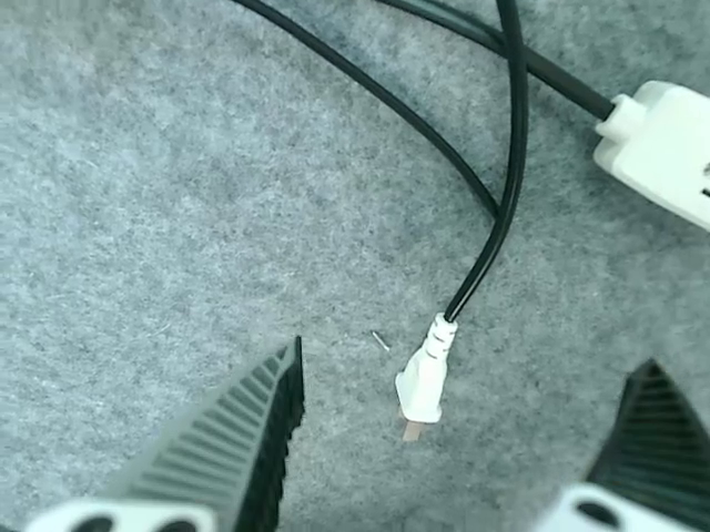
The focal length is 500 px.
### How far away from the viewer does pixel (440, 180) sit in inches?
approximately 6.4 in

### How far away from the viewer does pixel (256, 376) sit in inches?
approximately 4.2 in

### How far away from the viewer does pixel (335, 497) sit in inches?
approximately 9.2 in

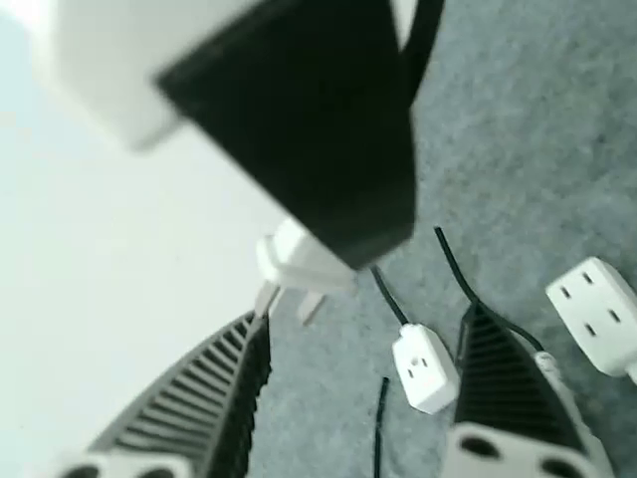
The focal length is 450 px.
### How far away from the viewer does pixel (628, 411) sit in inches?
approximately 7.5 in

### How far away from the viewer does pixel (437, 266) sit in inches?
approximately 13.1 in

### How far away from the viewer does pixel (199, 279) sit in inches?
approximately 19.2 in

